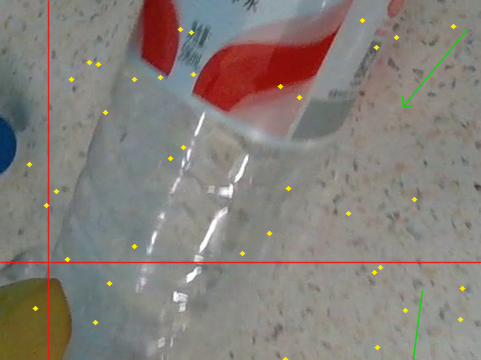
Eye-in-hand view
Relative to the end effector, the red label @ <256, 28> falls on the left.
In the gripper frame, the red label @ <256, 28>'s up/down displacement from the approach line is 4.2cm up.
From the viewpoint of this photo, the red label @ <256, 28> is 11.1cm away.
